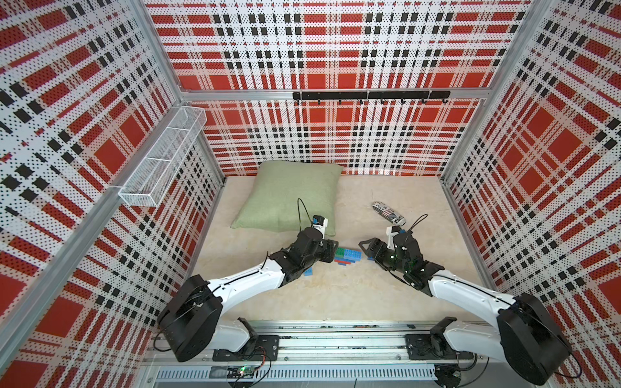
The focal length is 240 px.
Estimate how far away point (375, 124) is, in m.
1.057
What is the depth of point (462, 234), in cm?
103.1
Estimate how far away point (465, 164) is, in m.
1.119
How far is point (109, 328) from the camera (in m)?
0.622
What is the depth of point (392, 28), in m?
0.766
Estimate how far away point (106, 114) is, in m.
0.623
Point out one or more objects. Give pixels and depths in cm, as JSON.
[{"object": "white wire mesh basket", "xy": [148, 187], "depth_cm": 69.6}]
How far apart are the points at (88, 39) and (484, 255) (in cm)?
145.2
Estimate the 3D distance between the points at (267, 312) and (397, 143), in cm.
91.8
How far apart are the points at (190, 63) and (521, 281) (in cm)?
137.7
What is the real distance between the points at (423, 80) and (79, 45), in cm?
101.0
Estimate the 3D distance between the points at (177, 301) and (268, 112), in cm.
78.8
